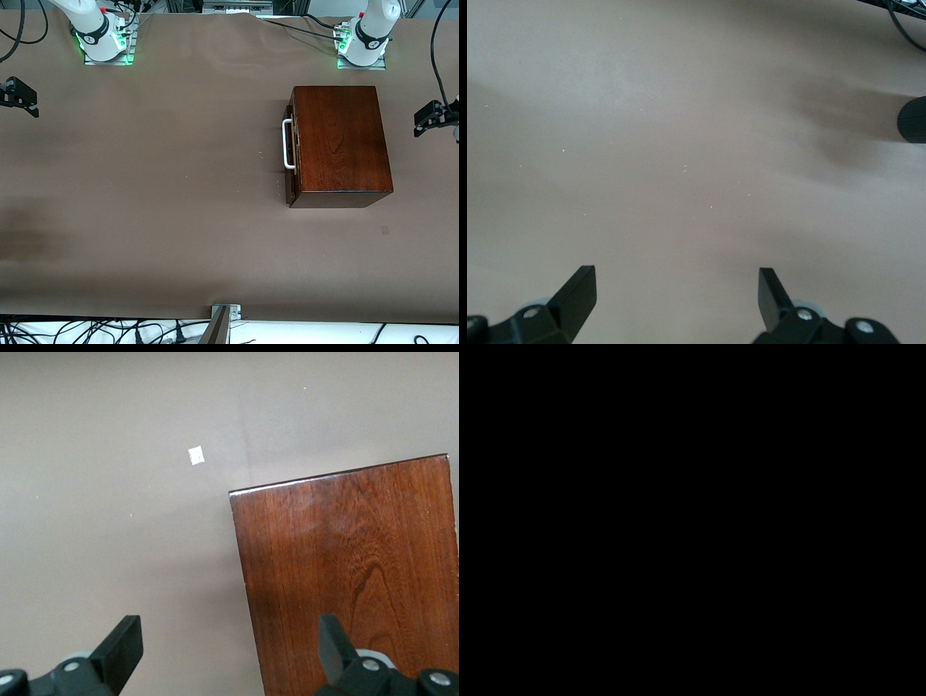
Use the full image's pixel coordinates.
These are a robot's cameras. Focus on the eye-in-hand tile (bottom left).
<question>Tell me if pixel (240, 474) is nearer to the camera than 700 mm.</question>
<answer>Yes.</answer>
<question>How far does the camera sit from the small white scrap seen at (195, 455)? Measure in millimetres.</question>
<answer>About 553 mm.</answer>
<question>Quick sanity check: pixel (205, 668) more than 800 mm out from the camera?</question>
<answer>No.</answer>
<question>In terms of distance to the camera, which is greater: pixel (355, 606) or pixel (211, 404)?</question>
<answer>Pixel (211, 404).</answer>
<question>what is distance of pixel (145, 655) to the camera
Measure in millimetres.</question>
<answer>About 599 mm.</answer>
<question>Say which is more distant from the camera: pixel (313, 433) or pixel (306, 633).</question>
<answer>Pixel (313, 433).</answer>
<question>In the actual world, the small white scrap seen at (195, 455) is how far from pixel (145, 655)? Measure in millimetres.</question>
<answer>About 402 mm.</answer>
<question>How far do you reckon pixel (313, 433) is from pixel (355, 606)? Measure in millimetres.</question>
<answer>About 316 mm.</answer>
